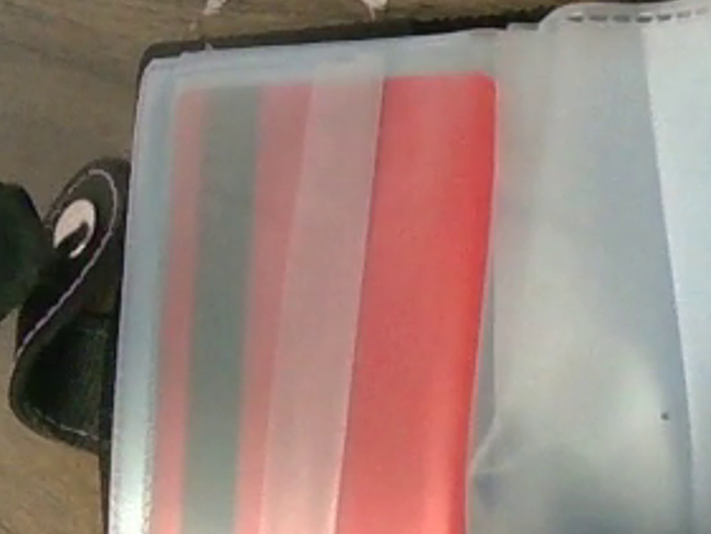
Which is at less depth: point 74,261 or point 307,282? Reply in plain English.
Point 307,282 is closer to the camera.
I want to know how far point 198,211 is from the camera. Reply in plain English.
I'd say 13.0 centimetres.
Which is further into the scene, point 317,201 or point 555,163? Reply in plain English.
Point 317,201 lies farther out.
